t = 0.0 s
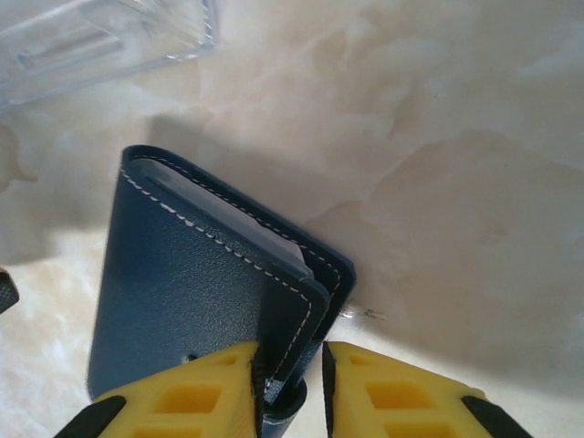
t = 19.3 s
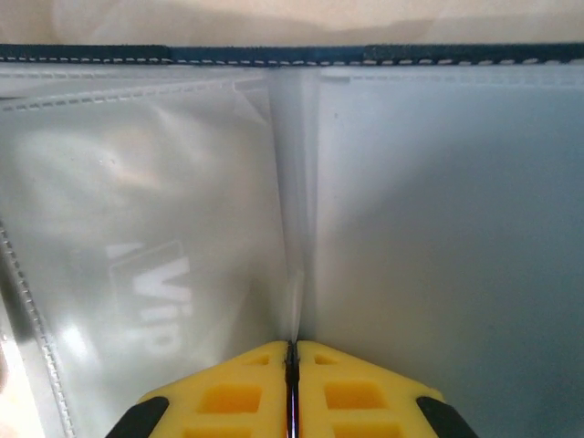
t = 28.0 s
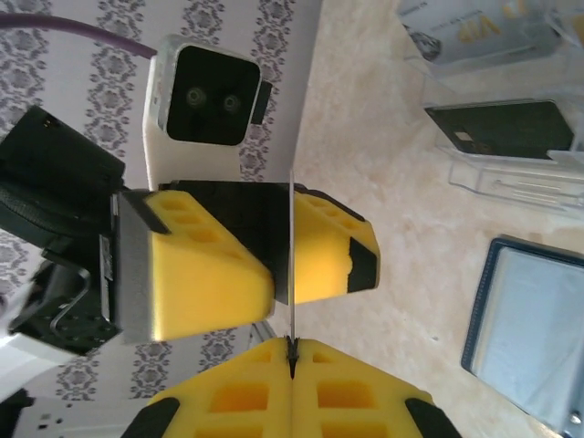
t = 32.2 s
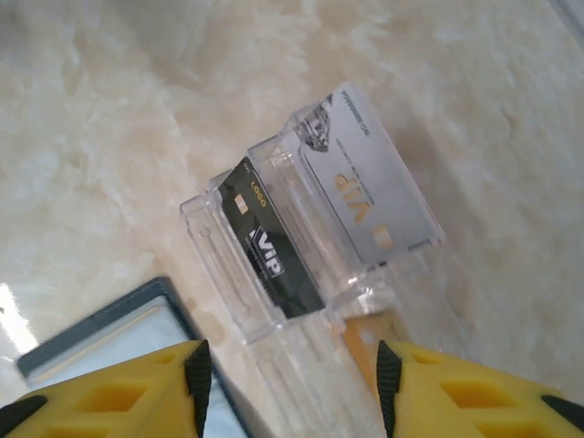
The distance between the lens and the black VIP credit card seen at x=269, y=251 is 21.1 cm.
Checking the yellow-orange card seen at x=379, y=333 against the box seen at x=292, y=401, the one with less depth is the yellow-orange card.
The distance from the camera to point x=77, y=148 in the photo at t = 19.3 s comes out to 9.9 cm.
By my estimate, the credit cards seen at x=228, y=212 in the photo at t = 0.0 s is 9.5 cm from the camera.
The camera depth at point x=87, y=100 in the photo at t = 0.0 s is 12.2 cm.
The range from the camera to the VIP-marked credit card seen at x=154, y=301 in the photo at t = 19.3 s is 10.8 cm.
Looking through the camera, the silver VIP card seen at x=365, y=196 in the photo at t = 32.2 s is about 18.2 cm away.
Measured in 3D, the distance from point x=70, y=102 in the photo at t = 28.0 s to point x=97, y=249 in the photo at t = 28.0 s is 50.0 cm.
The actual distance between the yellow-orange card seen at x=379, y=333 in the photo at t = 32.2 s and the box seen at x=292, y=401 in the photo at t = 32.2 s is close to 10.5 cm.
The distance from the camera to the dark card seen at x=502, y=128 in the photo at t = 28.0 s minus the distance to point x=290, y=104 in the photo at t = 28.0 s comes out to -52.5 cm.
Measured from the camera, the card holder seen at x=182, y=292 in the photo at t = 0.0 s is 9.8 cm away.
